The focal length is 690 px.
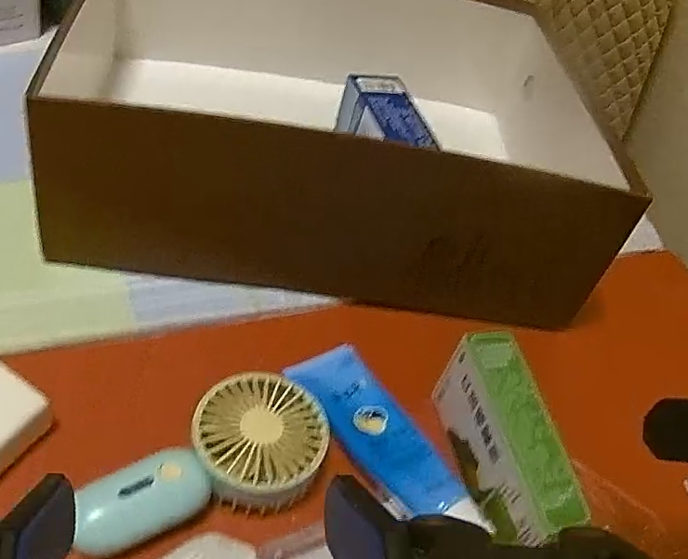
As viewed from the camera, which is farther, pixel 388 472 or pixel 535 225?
pixel 535 225

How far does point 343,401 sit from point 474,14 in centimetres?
34.4

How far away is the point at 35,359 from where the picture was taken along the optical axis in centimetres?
34.0

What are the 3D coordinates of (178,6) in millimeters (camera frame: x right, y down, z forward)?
(-124, -220, 514)

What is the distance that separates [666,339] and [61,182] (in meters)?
0.421

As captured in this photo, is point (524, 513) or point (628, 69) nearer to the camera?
point (524, 513)

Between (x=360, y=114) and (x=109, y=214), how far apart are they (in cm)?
18.9

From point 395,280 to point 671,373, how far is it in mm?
220

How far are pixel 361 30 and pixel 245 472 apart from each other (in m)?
0.384

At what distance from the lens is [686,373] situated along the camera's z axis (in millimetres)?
458

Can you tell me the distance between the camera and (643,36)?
92.2cm

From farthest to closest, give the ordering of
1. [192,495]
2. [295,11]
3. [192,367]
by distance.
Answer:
[295,11], [192,367], [192,495]

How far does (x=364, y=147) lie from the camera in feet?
1.091

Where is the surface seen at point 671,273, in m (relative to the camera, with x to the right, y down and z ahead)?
(0.275, -0.008, 0.533)

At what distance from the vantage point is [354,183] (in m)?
0.351

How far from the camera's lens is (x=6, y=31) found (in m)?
0.517

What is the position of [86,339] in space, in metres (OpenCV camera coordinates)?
(-0.139, 0.032, 0.357)

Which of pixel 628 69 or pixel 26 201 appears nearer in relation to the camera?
pixel 26 201

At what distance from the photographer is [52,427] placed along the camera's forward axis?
0.318m

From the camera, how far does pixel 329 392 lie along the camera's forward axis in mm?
369

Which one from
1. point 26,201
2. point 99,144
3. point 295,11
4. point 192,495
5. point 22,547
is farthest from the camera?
point 295,11

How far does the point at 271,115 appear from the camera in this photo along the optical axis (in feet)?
1.736

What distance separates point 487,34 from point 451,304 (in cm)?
25.4
